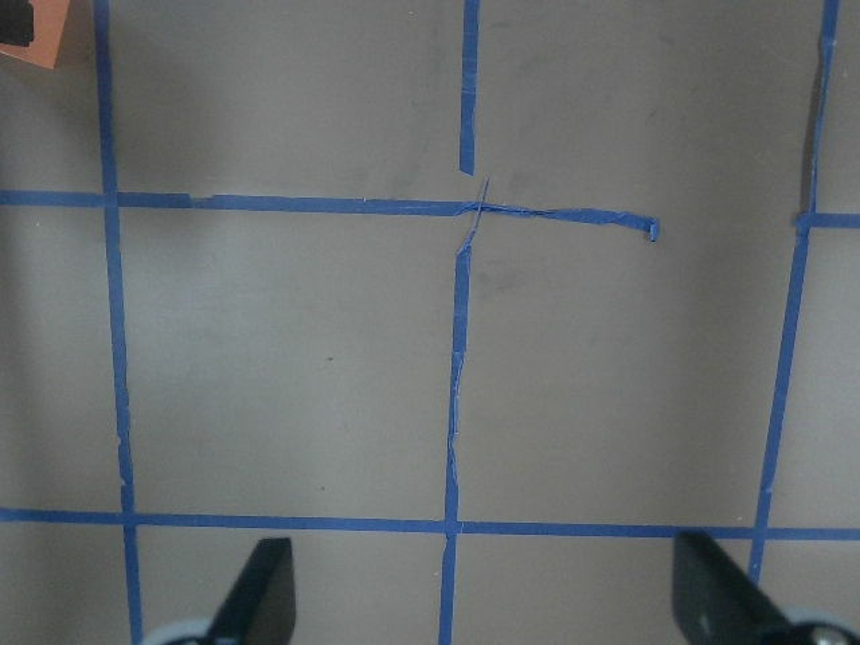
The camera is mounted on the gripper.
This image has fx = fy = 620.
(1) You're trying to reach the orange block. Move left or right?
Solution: Going by the photo, left.
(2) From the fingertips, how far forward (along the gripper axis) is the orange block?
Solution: Estimated 0.263 metres.
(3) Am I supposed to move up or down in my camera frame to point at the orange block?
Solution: Up from the camera's view.
